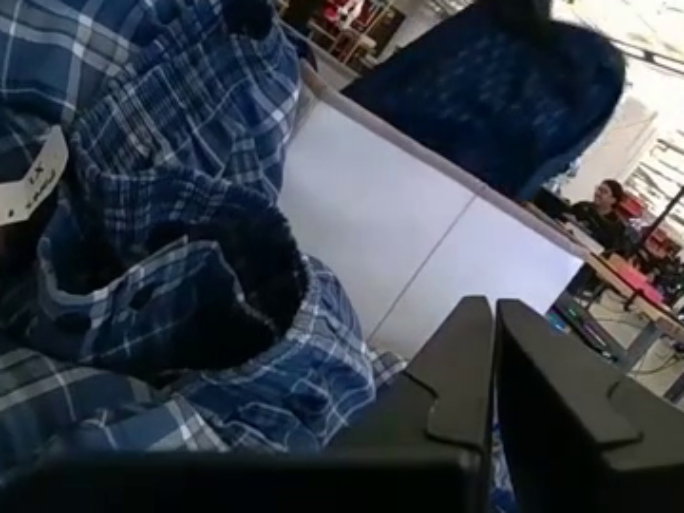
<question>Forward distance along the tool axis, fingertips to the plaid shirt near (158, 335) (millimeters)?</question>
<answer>93 millimeters.</answer>
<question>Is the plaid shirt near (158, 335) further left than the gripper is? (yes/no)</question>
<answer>Yes.</answer>
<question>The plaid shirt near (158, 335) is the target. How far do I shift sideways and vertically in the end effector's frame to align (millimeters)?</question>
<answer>108 millimeters left; 60 millimeters down.</answer>
